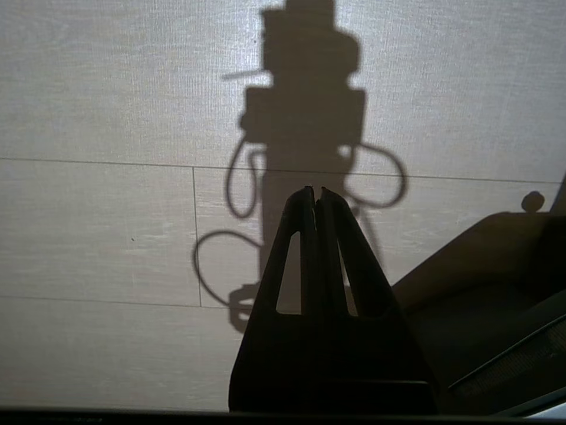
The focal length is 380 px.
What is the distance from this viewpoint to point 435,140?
0.431m

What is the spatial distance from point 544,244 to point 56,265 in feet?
2.039

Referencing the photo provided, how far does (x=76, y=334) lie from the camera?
0.551 metres

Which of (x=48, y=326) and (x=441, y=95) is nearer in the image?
(x=441, y=95)

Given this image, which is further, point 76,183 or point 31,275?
point 31,275

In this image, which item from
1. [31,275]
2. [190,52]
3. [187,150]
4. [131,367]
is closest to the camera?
[190,52]

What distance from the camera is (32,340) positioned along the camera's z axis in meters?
0.559

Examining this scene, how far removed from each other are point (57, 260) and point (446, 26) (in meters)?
0.539

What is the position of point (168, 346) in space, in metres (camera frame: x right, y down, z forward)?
(-0.166, 0.195, 0.554)

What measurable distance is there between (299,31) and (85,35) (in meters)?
0.221

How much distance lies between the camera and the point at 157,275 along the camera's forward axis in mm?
507

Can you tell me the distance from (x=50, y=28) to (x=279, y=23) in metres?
0.236

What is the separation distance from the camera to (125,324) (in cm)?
54.1

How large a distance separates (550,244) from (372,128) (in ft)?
0.834

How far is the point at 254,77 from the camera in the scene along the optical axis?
1.337 feet

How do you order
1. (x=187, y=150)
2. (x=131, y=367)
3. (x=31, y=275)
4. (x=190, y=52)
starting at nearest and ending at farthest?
(x=190, y=52) → (x=187, y=150) → (x=31, y=275) → (x=131, y=367)

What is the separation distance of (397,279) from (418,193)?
0.120 m

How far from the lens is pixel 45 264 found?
0.505m

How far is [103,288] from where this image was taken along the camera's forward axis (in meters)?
0.518

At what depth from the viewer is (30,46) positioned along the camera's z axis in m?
0.401

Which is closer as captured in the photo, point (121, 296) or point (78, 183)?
point (78, 183)

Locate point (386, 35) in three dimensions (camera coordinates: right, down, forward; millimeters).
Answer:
(105, -179, 390)

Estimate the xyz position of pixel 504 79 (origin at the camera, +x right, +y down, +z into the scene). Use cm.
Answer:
(23.5, -14.0, 40.5)
